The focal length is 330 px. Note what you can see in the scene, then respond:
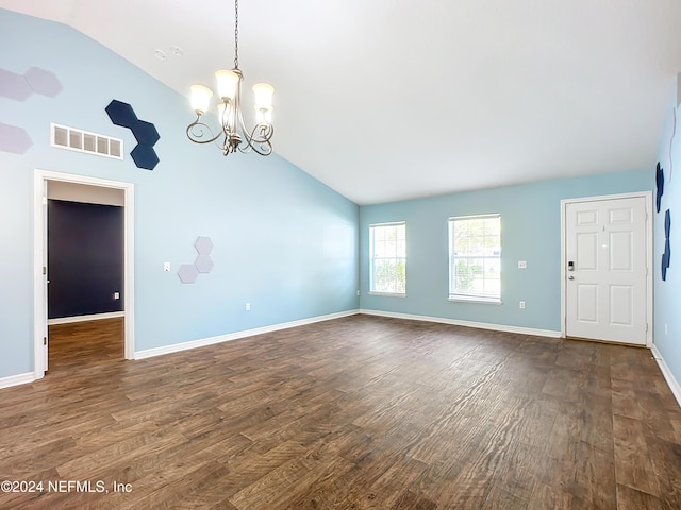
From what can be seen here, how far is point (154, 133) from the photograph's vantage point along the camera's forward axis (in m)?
4.12

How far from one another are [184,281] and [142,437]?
245 cm

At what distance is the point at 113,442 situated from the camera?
6.98ft

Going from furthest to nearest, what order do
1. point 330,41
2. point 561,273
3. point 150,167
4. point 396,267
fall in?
point 396,267
point 561,273
point 150,167
point 330,41

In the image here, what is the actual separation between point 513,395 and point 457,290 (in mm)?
3206

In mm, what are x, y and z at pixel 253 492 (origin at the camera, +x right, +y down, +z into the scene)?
(-442, 1212, 1661)

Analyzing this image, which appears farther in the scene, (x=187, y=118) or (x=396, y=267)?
(x=396, y=267)

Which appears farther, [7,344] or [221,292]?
[221,292]

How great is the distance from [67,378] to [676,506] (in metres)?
4.70

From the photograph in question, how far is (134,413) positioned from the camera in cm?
253

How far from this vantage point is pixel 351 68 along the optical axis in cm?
341

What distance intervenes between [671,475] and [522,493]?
35.0 inches

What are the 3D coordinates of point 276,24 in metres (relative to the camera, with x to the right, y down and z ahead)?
(-0.60, -2.16, 3.05)

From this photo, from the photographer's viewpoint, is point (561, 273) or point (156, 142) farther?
point (561, 273)

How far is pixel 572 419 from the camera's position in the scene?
240cm

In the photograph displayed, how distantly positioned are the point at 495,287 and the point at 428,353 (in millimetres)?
2185

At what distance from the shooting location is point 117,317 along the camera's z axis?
22.0ft

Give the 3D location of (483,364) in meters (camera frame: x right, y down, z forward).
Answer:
(1.60, 1.23, 3.65)

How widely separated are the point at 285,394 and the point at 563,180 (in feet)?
16.2

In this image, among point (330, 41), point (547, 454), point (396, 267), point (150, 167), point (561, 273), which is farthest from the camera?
point (396, 267)

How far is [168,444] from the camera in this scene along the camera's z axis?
2096 mm

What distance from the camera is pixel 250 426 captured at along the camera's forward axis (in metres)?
2.32

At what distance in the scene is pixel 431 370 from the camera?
11.4ft
